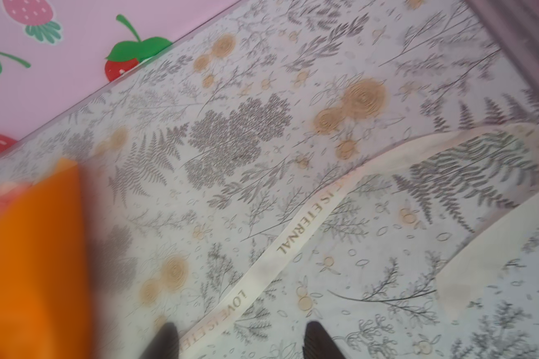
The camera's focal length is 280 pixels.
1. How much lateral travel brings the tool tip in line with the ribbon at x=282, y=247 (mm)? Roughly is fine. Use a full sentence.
The off-center distance of the ribbon at x=282, y=247 from the gripper centerline is 45 mm to the right.
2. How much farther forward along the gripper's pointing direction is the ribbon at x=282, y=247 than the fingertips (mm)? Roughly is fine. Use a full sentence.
Looking down the gripper's axis, the fingertips are behind the ribbon at x=282, y=247 by 164 mm.
